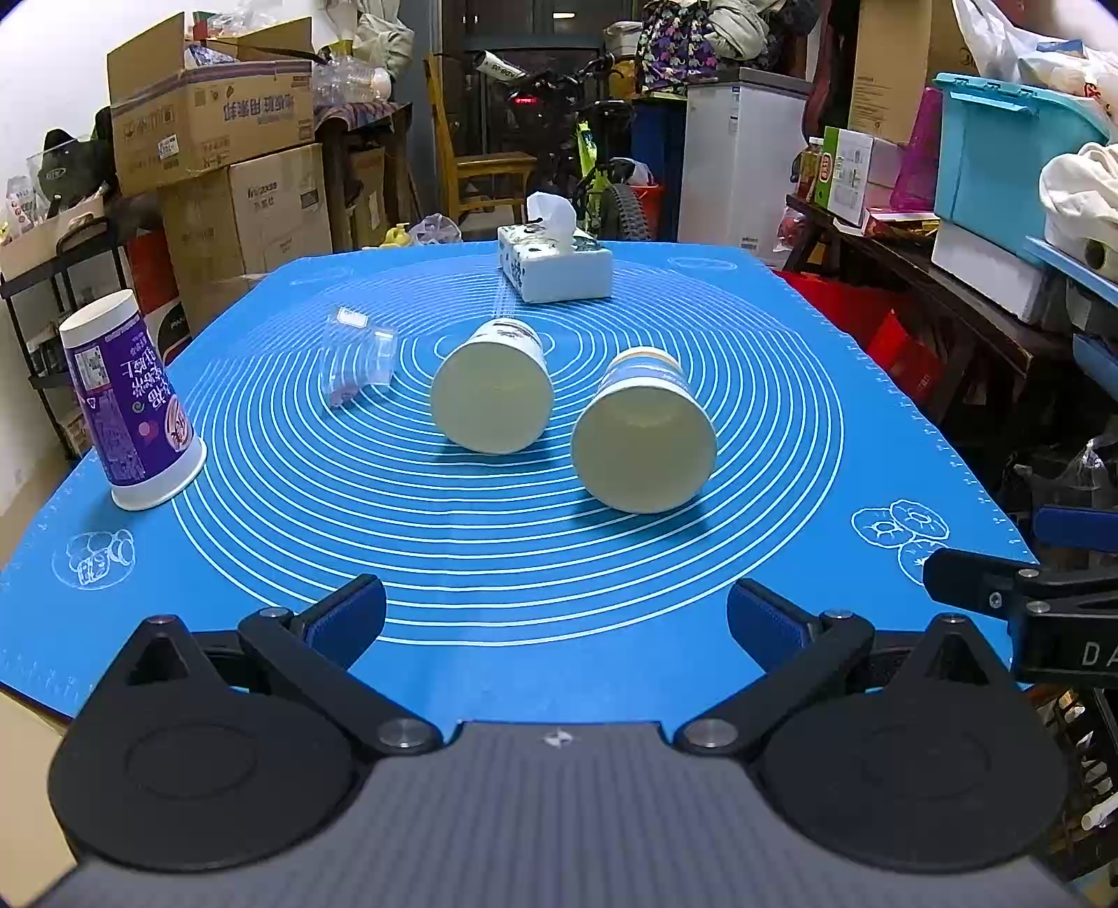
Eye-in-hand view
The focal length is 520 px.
**Question:** Which way, left or right in the image, would the purple cup @ (126, 413) be shoved if the blue-and-yellow cup @ (645, 437) were pushed straight into it?
**Answer:** left

**Question:** Which side of the blue-and-yellow cup @ (645, 437), right or left, should a spoon go if it must sit between the blue-and-yellow cup @ (645, 437) and the purple cup @ (126, 413) in the picture?
**Answer:** left

